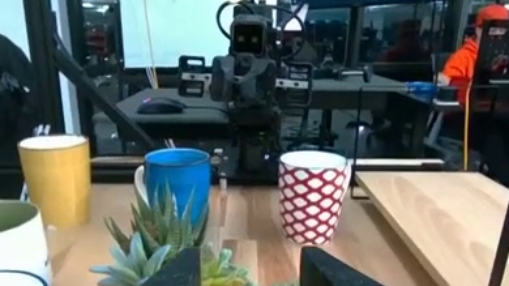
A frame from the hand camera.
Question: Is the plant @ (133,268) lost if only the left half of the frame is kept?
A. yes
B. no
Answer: B. no

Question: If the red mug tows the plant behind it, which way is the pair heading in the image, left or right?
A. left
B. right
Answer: B. right

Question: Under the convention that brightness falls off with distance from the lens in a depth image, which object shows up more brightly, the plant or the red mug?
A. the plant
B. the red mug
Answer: A. the plant

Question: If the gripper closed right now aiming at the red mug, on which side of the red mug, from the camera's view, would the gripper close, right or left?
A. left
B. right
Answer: A. left

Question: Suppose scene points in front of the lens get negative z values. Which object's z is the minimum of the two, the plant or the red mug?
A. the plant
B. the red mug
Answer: B. the red mug

